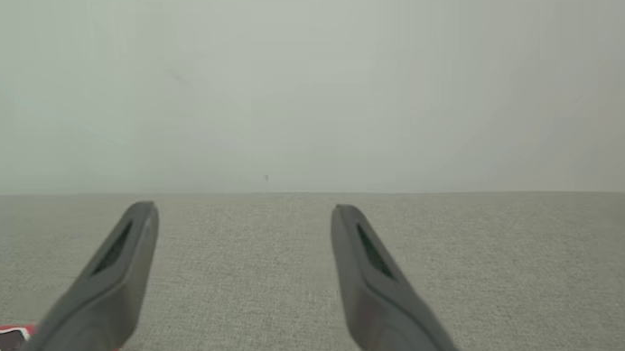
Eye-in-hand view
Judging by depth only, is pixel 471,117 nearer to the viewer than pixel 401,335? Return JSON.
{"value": false}
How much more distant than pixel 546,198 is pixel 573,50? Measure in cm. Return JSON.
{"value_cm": 17.9}
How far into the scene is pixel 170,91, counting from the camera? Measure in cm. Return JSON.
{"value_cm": 66.3}
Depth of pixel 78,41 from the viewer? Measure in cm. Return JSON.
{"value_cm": 63.2}
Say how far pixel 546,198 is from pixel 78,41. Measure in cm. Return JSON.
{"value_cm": 64.7}
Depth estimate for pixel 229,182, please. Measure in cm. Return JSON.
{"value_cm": 72.6}
